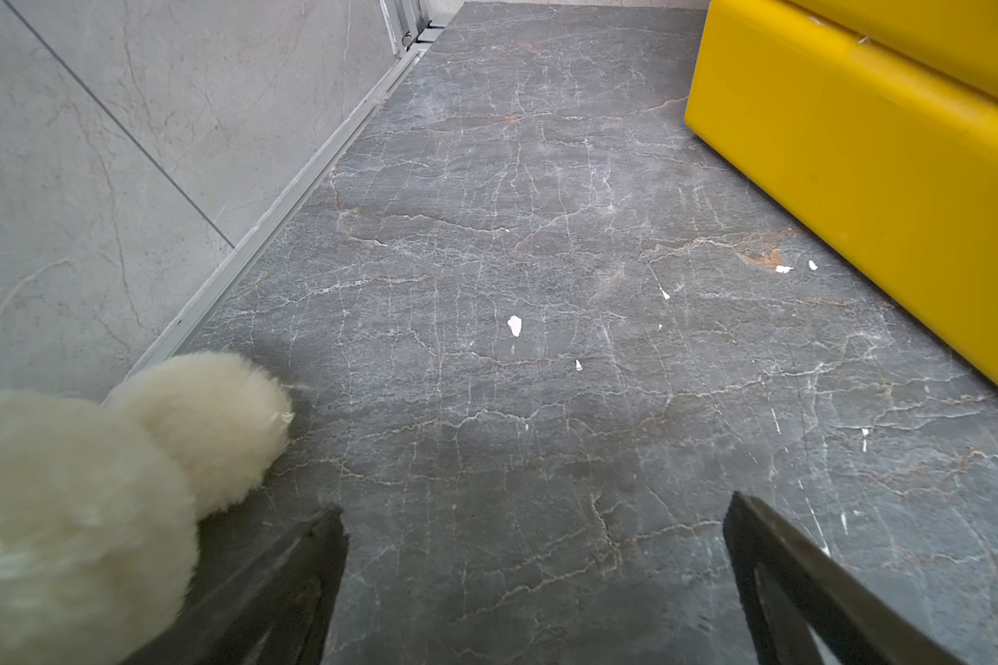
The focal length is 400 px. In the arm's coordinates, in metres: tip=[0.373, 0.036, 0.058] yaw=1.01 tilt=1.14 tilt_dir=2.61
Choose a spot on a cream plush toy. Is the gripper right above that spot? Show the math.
Cream plush toy: at (95, 486)
Where the gripper would land: (546, 558)
Gap right in the picture ≈ -0.097 m
Gap up in the picture ≈ 0.005 m
Picture right, in the arm's axes = (cos(yaw), sin(yaw)) = (cos(1.01), sin(1.01)) = (0.532, 0.847)
Picture up, in the arm's axes = (-sin(yaw), cos(yaw)) = (-0.847, 0.532)
Move = gap right × picture right + gap up × picture up = -0.097 × (0.532, 0.847) + 0.005 × (-0.847, 0.532) = (-0.056, -0.079) m
Goal = tip + move = (0.373, 0.036) + (-0.056, -0.079) = (0.317, -0.043) m
Length of the move = √((-0.056)² + (-0.079)²) = 0.097 m
Lined up (within 0.02 m)? 0.097 ≥ 0.02, so no
